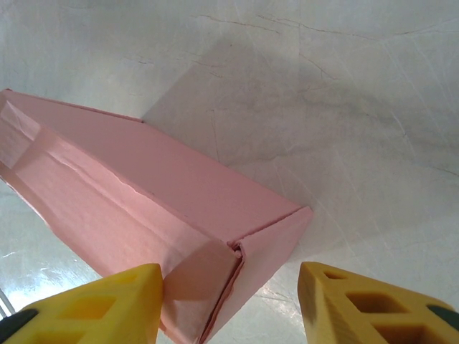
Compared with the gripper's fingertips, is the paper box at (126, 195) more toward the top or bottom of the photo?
top
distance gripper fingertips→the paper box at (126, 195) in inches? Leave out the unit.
2
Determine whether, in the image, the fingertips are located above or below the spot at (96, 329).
above
